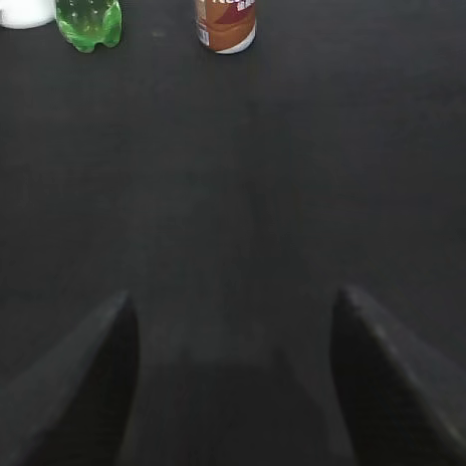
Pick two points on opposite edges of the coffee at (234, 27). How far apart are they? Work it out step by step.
Actual size ≈ 5.1 cm
Edges: (196, 27), (255, 27)
Apparent size = 255 − 196 = 59 px
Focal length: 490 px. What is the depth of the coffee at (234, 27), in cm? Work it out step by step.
Distance from the camera = focal length × actual size / apparent size = 490 × 5.1 / 59 = 42.4 cm
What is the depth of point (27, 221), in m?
0.35
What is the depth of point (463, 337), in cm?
28.2
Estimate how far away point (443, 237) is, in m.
0.32
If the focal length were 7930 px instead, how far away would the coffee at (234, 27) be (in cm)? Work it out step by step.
Distance from the camera = focal length × actual size / apparent size = 7930 × 5.1 / 59 = 685.5 cm
